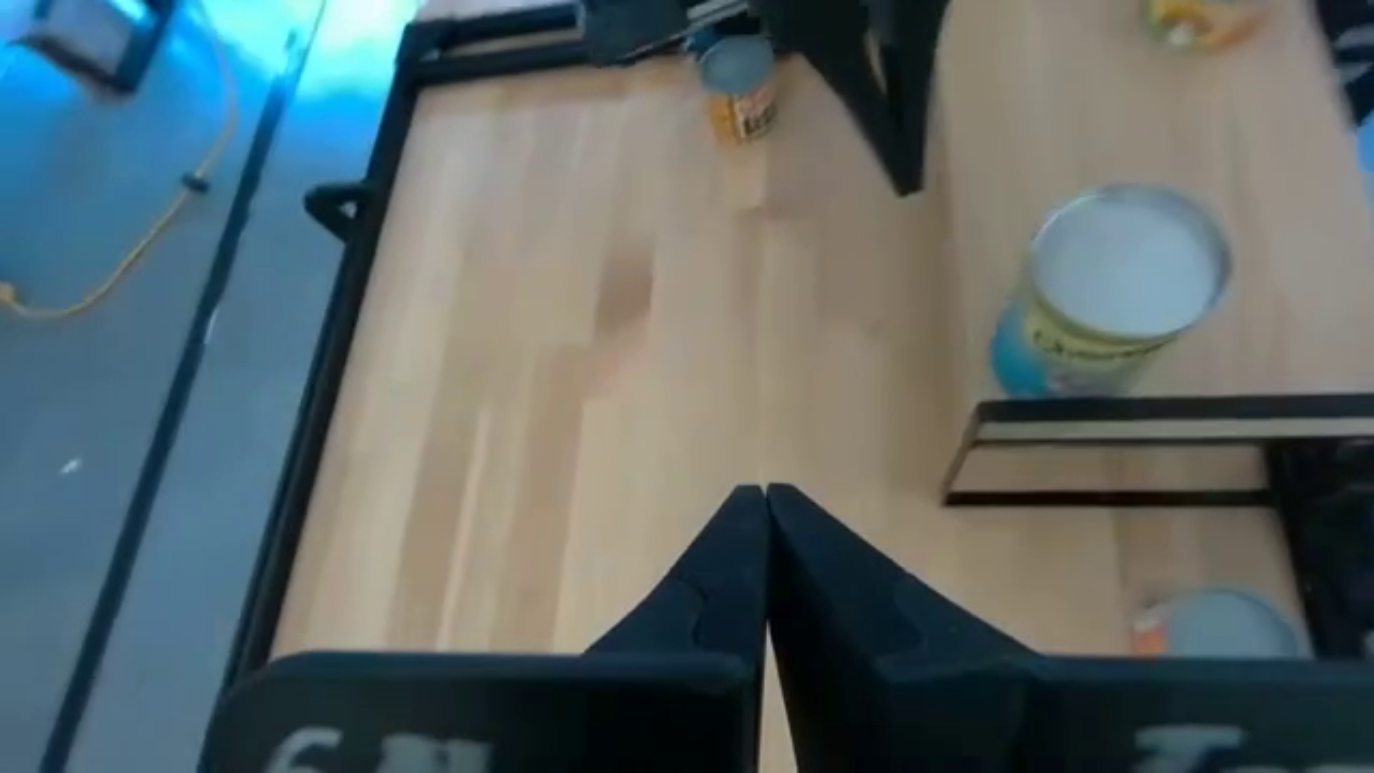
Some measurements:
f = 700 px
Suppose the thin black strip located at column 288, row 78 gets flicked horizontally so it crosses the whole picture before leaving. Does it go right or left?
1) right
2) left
1
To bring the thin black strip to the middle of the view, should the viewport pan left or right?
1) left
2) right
1
